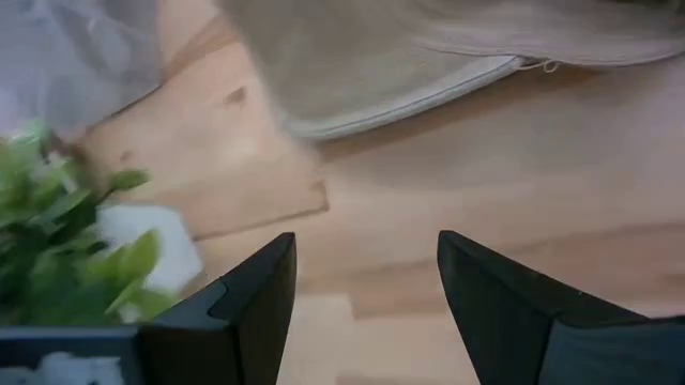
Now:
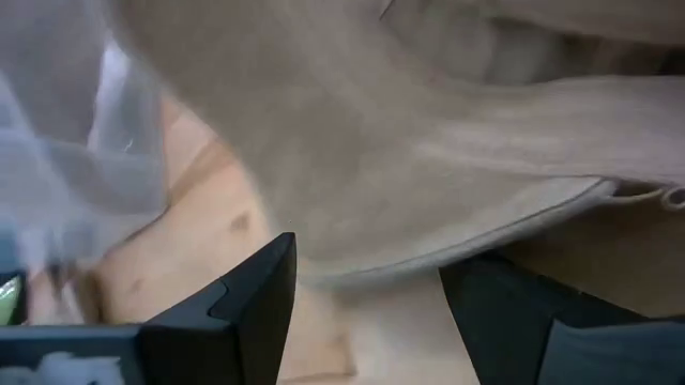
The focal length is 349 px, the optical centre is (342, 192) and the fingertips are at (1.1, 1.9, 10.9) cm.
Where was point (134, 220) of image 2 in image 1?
[126, 93]
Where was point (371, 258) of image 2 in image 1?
[351, 115]
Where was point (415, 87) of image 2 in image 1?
out of view
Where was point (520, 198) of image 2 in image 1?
[466, 69]
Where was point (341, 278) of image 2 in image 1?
[328, 129]
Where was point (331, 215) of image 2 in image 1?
[321, 86]
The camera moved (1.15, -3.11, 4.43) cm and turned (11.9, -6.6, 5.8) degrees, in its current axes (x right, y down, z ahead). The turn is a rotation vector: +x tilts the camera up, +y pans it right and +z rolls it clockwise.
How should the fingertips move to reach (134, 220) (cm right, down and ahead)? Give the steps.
Same point in image 1: (126, 93)
Lens distortion: small
With the camera's turn undone = (126, 93) rotated by (-11.9, 6.6, -5.8) degrees = (179, 190)
Parallax in x = 179 - 134 = 45 px
Pixels from centre = 179 - 342 = -163 px
Depth = (focal length * move right - pixels from centre * move ahead) / parallax = (349 * 1.15 - (-163) * 4.43) / 45 = (401.35 - (-722.09)) / 45 = 1123.44 / 45 = 25.0 cm
Right of the camera: about -15.1 cm
Down from the camera: about 2.0 cm
Offset = (right, down, depth) - fingertips = (-15.1, 2.0, 25.0) - (1.1, 1.9, 10.9) = (-16.2, 0.1, 14.1) cm
Between the fingers? no
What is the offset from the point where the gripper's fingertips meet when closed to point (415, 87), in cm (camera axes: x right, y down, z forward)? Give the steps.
Same point in image 1: out of view, so can't triangulate
Estimated depth: about 11.1 cm
Right of the camera = (x - centre x) * depth / focal length = (415 - 342) * 11.1 / 349 = 2.3 cm
Down from the camera = (y - centre y) * depth / focal length = (87 - 192) * 11.1 / 349 = -3.3 cm
Offset = (right, down, depth) - fingertips = (2.3, -3.3, 11.1) - (1.1, 1.9, 10.9) = (1.2, -5.2, 0.2) cm
Between the fingers? no
